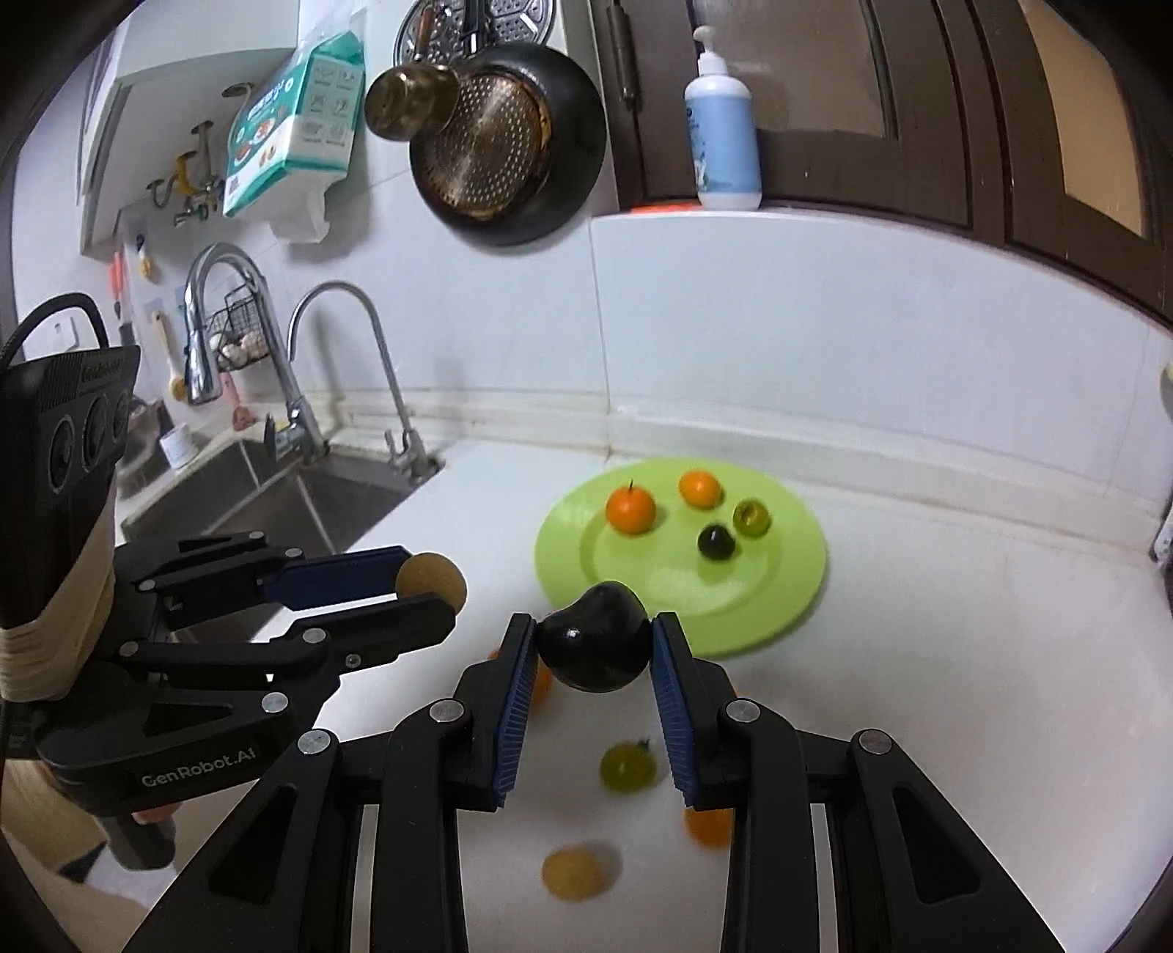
For the green fruit at x=629, y=765 versus the tap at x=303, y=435 in the camera frame, the vertical direction is down.
Looking at the image, the green fruit at x=629, y=765 is positioned relative to the green plate at x=734, y=603 in this vertical direction: down.
For the green plate at x=734, y=603 to get to the tap, it must be dragged across the image to the left.
toward the tap, the camera-relative depth direction for the dark purple fruit at x=596, y=643: farther
Horizontal move in the image needed to bring the tap to the green fruit at x=629, y=765: right.
For the dark purple fruit at x=596, y=643 to get to the tap, it must be dragged across the image to the left.
The dark purple fruit at x=596, y=643 is the target; the vertical direction the tap needs to travel in the image is down.
